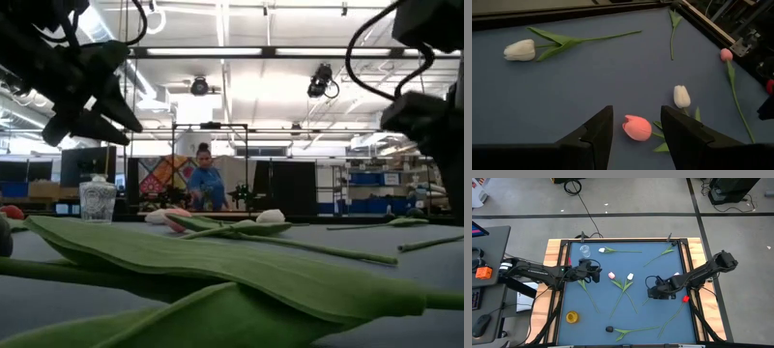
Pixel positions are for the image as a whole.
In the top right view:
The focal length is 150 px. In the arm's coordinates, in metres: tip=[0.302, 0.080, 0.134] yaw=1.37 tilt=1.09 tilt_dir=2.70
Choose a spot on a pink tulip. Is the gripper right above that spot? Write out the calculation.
Pink tulip: at (637, 127)
Spot straight below the gripper: (591, 158)
Error right in the picture ≈ 0.054 m
Error up in the picture ≈ 0.041 m
Picture right, in the arm's axes = (cos(yaw), sin(yaw)) = (cos(1.37), sin(1.37)) = (0.199, 0.980)
Picture up, in the arm's axes = (-sin(yaw), cos(yaw)) = (-0.980, 0.199)
Move = error right × picture right + error up × picture up = 0.054 × (0.199, 0.980) + 0.041 × (-0.980, 0.199) = (-0.029, 0.061) m
Target = tip + move = (0.302, 0.080) + (-0.029, 0.061) = (0.273, 0.141) m
Distance to move = √((-0.029)² + 0.061²) = 0.068 m
Lined up (within 0.02 m)? 0.068 ≥ 0.02, so no
